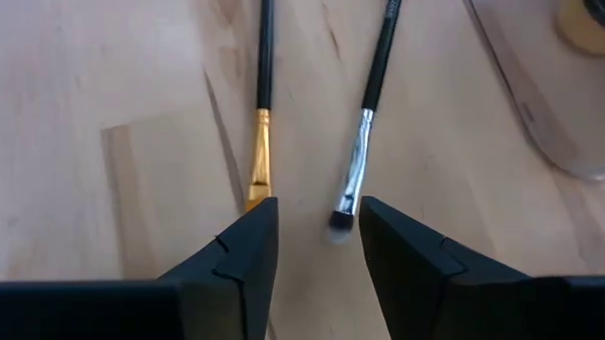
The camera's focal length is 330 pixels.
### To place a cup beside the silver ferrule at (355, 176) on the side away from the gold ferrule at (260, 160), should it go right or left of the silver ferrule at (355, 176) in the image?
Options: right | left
right

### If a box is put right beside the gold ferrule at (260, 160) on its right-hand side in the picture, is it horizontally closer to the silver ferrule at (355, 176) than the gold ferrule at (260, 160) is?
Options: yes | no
yes

